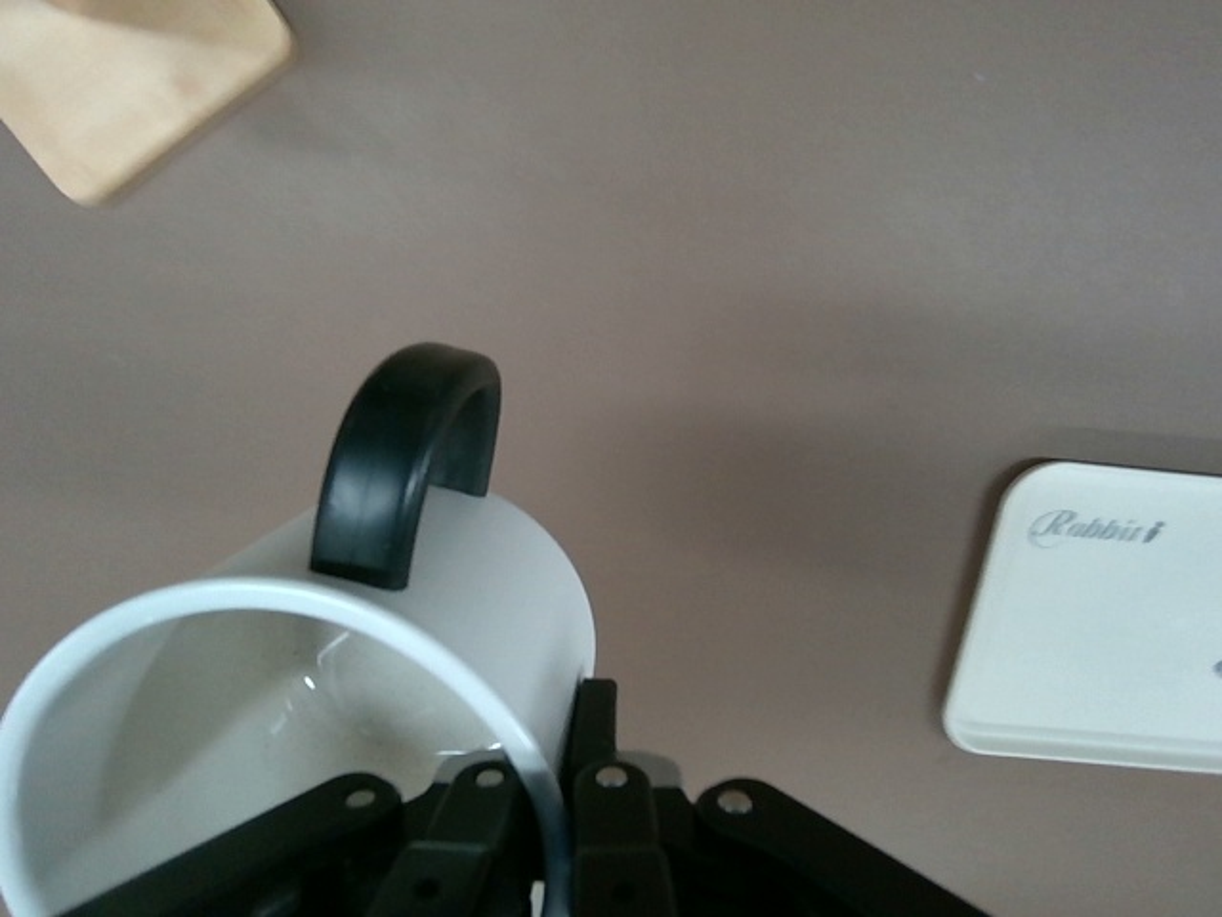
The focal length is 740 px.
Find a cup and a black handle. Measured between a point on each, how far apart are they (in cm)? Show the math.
Cup: at (449, 612), depth ≈ 11.9 cm
Black handle: at (403, 469), depth ≈ 11.0 cm
Offset in the image plane ≈ 2.4 cm
Depth offset = 11.9 − 11.0 = 0.9 cm
Distance = √(offset in the image plane² + depth offset²) = √(2.4² + 0.9²) = 2.6 cm
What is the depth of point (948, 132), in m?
0.417
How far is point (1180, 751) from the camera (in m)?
0.537
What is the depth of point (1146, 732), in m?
0.533
